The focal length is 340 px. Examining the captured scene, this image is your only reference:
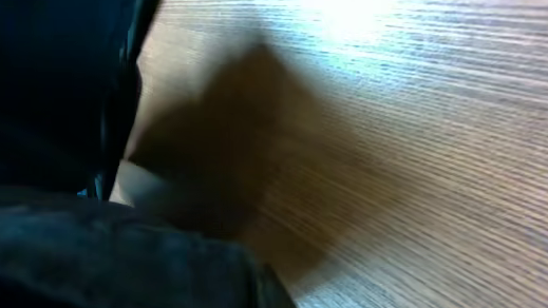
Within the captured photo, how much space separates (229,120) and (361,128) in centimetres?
10.5

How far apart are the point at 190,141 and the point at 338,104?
14.1cm

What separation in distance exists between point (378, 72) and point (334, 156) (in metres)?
0.05

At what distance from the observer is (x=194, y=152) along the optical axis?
279mm

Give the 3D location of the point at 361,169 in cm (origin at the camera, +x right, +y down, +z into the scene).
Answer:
(4.5, 0.8, 18.2)

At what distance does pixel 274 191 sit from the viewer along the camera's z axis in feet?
0.73

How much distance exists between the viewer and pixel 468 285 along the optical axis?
0.15 metres

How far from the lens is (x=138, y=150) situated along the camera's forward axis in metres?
0.34

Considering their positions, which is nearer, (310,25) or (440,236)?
(440,236)

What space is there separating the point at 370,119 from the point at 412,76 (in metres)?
0.03

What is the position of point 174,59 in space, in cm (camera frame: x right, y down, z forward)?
(-8.9, -8.5, 30.0)

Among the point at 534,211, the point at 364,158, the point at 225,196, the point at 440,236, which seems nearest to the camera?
the point at 534,211

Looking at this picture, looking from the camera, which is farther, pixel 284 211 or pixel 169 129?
pixel 169 129

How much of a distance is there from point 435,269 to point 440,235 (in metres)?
0.02

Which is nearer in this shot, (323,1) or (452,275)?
(452,275)

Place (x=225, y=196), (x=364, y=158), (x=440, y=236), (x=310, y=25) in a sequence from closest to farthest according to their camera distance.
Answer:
(x=440, y=236), (x=364, y=158), (x=310, y=25), (x=225, y=196)

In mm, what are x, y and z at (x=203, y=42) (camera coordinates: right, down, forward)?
(-57, -90, 273)

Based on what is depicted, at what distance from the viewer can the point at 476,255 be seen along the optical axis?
148 millimetres

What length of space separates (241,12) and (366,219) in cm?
16.6

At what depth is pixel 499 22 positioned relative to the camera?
143 mm

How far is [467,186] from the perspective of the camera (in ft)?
0.49

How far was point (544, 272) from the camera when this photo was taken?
13.4cm

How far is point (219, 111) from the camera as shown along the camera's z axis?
25.9cm
